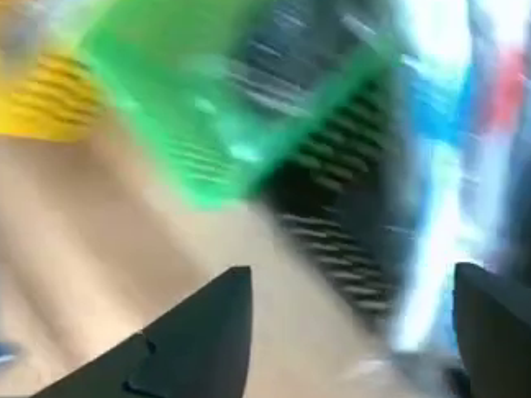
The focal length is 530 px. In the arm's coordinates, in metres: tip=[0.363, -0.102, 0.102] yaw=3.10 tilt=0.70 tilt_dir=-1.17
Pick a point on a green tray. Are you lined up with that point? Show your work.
Green tray: at (171, 25)
Going straight down, the gripper lands at: (431, 308)
Gap right in the image ≈ -0.115 m
Gap up in the image ≈ 0.134 m
Image right, in the arm's axes = (cos(yaw), sin(yaw)) = (cos(3.10), sin(3.10)) = (-0.999, 0.042)
Image up, in the arm's axes = (-sin(yaw), cos(yaw)) = (-0.042, -0.999)
Move = gap right * image right + gap up * image up = -0.115 * (-0.999, 0.042) + 0.134 * (-0.042, -0.999) = (0.109, -0.139) m
New position = tip + move = (0.363, -0.102) + (0.109, -0.139) = (0.472, -0.241) m
Distance to move = sqrt(0.109^2 + (-0.139)^2) = 0.177 m
Lined up (within 0.02 m)? 0.177 >= 0.02, so no
